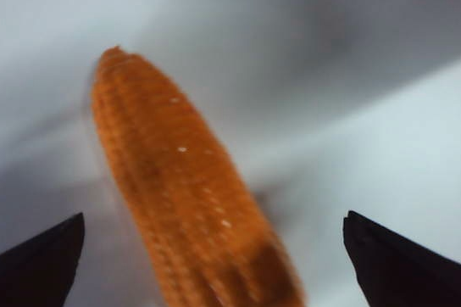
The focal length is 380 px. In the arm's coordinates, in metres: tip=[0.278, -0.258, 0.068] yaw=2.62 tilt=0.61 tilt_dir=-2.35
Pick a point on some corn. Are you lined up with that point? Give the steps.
Corn: pixel (192, 216)
Where the gripper would land if lowered straight down: (215, 225)
Error right in the picture ~ -0.008 m
Error up in the picture ~ 0.002 m
Picture right, in the arm's axes = (cos(yaw), sin(yaw)) = (cos(2.62), sin(2.62)) = (-0.867, 0.498)
Picture up, in the arm's axes = (-sin(yaw), cos(yaw)) = (-0.498, -0.867)
Move = error right * picture right + error up * picture up = -0.008 * (-0.867, 0.498) + 0.002 * (-0.498, -0.867) = (0.006, -0.006) m
Goal = tip + move = (0.278, -0.258) + (0.006, -0.006) = (0.284, -0.264) m
Length of the move = sqrt(0.006**2 + (-0.006)**2) = 0.008 m
Lined up (within 0.02 m)? 0.008 < 0.02, so yes
